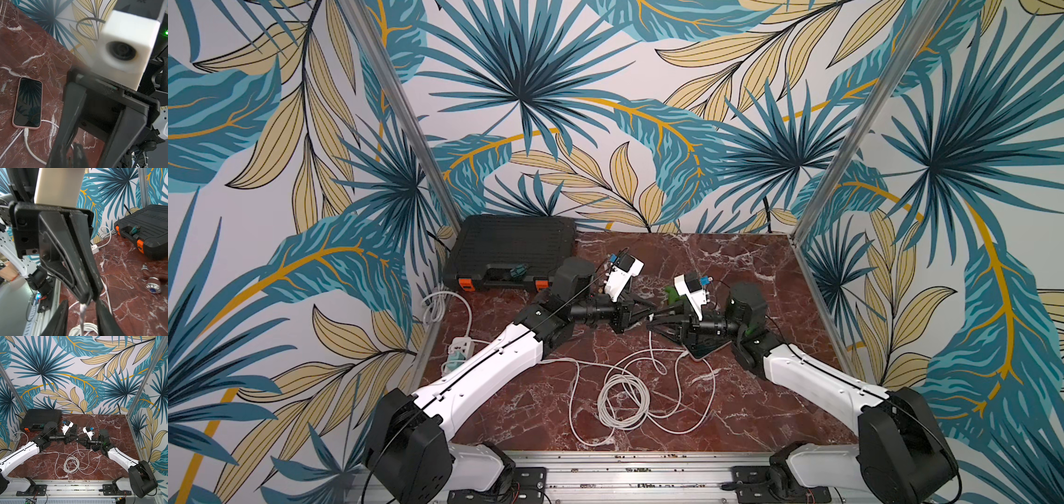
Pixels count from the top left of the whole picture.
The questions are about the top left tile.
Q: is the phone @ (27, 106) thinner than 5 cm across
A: no
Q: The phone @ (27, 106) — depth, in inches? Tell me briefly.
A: The distance from the camera to the phone @ (27, 106) is 15.2 in.
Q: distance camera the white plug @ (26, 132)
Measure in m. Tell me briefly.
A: The camera is separated from the white plug @ (26, 132) by 0.342 m.
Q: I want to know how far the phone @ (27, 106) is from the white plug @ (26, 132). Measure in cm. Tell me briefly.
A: Measured point to point, the phone @ (27, 106) and the white plug @ (26, 132) are 6.8 cm apart.
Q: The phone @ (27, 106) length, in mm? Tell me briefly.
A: End to end, the phone @ (27, 106) spans about 150 mm.
